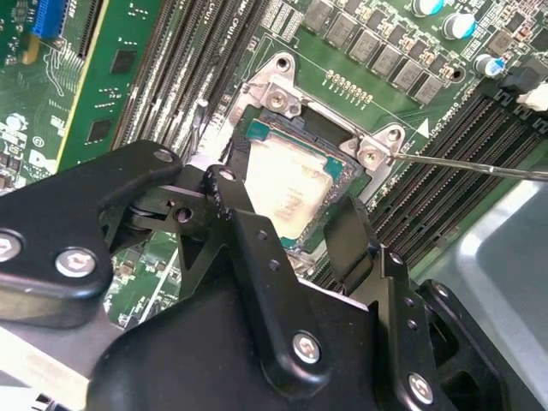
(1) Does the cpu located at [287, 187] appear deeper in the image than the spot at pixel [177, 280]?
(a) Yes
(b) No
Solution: (b) No
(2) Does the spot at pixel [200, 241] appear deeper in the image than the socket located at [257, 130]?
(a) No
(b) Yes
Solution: (a) No
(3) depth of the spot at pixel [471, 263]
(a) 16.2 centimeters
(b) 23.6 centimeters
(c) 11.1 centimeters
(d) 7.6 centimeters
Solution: (a) 16.2 centimeters
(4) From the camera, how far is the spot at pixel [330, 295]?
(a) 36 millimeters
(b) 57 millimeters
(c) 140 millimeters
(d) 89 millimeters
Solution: (d) 89 millimeters
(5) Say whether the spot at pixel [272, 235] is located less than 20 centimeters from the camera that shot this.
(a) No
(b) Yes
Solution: (b) Yes
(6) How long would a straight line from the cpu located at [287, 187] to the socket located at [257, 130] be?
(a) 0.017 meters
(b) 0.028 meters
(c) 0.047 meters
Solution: (b) 0.028 meters
